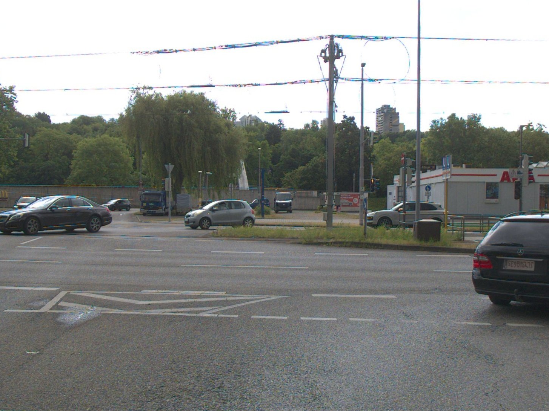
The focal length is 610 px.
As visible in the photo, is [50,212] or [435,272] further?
[50,212]

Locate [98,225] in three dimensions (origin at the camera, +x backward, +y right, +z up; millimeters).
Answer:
(-26210, -7613, -812)

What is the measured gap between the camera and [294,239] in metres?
23.0

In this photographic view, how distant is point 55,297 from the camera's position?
387 inches

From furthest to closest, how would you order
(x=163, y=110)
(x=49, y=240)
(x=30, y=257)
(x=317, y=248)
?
1. (x=163, y=110)
2. (x=49, y=240)
3. (x=317, y=248)
4. (x=30, y=257)

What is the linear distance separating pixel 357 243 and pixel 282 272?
695 centimetres

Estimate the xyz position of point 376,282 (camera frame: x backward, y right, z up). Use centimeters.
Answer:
(-1239, 207, -149)

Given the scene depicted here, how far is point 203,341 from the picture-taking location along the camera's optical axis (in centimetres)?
690

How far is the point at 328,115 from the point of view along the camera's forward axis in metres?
26.4

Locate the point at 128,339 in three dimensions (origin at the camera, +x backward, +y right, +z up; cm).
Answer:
(-688, -166, -146)

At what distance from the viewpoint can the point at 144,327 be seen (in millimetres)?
7629

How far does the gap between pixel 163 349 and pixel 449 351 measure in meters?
3.16

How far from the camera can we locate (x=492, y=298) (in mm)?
9287

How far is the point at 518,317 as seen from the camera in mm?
8816

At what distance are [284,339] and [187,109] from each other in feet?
211

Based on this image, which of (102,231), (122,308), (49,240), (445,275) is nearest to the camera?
(122,308)

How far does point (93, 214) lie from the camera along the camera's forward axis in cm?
2586

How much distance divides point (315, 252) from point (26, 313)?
10515mm

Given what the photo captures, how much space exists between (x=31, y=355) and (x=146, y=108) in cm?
6477

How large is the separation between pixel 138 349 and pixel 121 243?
564 inches

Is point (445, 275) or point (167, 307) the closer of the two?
point (167, 307)

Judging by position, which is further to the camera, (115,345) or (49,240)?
(49,240)

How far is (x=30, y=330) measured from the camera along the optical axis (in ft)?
24.4
